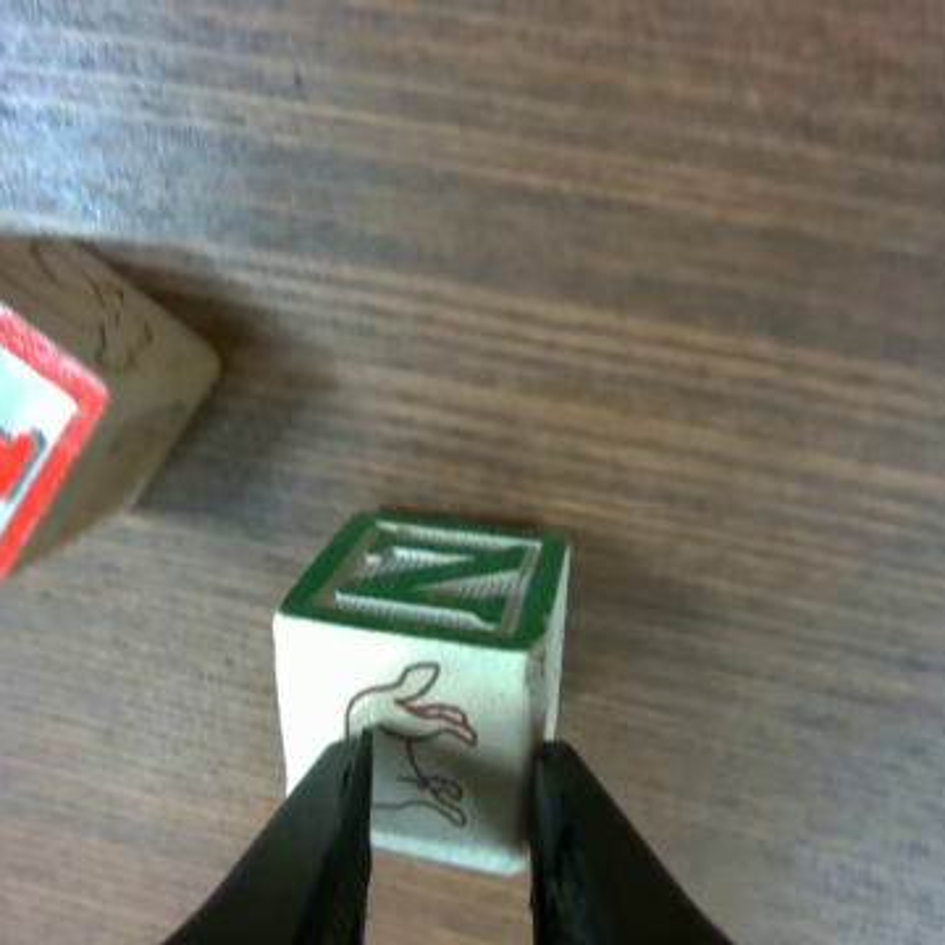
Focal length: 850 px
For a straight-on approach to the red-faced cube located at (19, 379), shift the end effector 4.6 centimeters left and 4.2 centimeters up.
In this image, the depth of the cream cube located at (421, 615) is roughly 9.4 centimeters.
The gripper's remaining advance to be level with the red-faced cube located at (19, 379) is 1.5 centimeters.
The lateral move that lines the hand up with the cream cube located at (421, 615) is 0.3 centimeters left.
